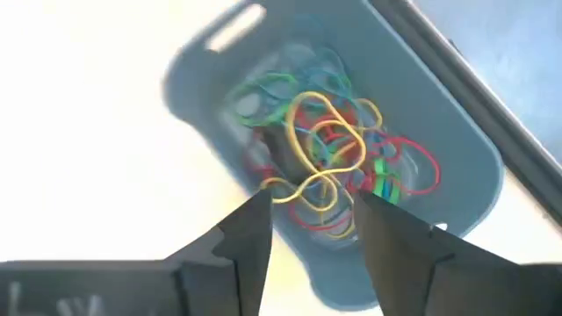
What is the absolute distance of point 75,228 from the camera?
24.9 centimetres

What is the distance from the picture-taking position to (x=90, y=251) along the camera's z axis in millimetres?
248

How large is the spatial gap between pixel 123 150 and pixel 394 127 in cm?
23.8

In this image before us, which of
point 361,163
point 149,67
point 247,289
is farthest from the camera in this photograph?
point 149,67

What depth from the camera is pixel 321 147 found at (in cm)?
22.9

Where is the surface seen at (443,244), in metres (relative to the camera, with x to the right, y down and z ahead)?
(0.037, 0.020, 0.064)

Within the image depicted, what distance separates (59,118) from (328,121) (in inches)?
9.47

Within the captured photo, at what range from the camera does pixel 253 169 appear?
239mm

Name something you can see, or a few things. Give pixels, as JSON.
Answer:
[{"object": "rubber bands", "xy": [325, 162]}]

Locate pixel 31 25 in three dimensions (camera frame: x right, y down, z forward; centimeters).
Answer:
(-23.0, -12.2, 26.0)

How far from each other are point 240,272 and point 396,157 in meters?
0.21

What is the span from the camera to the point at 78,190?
0.25 m

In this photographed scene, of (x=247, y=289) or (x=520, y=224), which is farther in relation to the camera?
(x=520, y=224)

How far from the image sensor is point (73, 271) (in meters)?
0.03

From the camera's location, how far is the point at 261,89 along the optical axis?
0.821 feet

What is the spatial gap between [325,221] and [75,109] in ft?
0.80

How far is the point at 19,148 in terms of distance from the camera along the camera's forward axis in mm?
253

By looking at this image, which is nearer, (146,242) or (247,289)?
(247,289)
